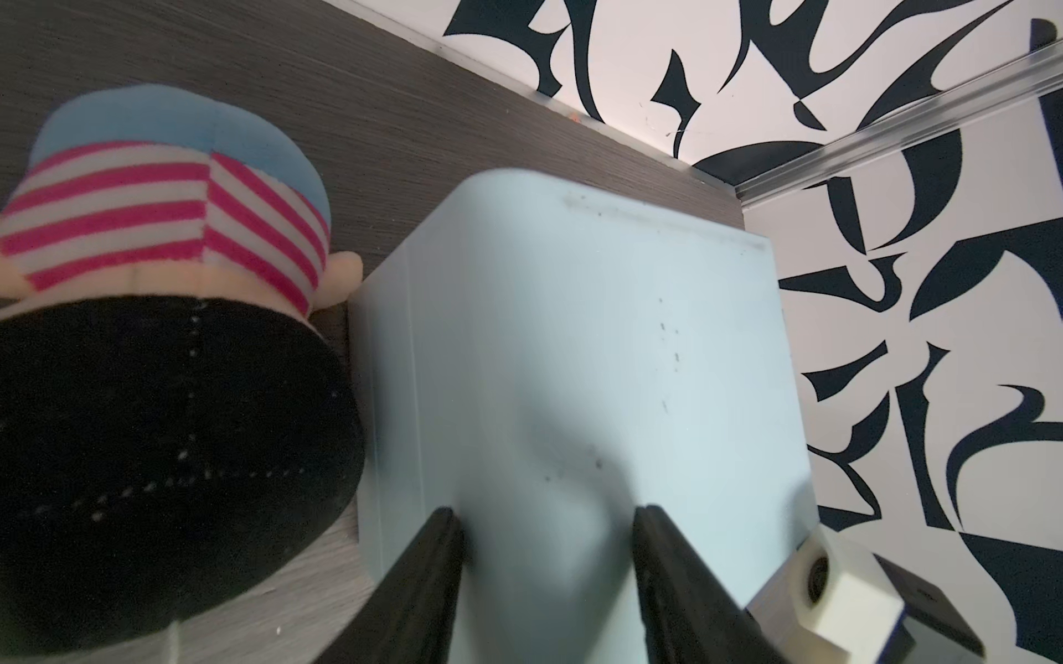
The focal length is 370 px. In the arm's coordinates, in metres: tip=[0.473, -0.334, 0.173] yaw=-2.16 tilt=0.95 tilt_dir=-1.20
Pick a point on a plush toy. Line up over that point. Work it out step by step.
Plush toy: pixel (171, 374)
Going straight down, the gripper lands at: (539, 530)
Error right in the picture ≈ -0.079 m
Error up in the picture ≈ 0.037 m
Picture right, in the arm's axes = (cos(yaw), sin(yaw)) = (cos(-2.16), sin(-2.16)) = (-0.556, -0.831)
Picture up, in the arm's axes = (-sin(yaw), cos(yaw)) = (0.831, -0.556)
Move = error right × picture right + error up × picture up = -0.079 × (-0.556, -0.831) + 0.037 × (0.831, -0.556) = (0.075, 0.045) m
Target = tip + move = (0.473, -0.334) + (0.075, 0.045) = (0.548, -0.289) m
Distance to move = √(0.075² + 0.045²) = 0.087 m
Lined up to begin with (within 0.02 m)? 0.087 ≥ 0.02, so no
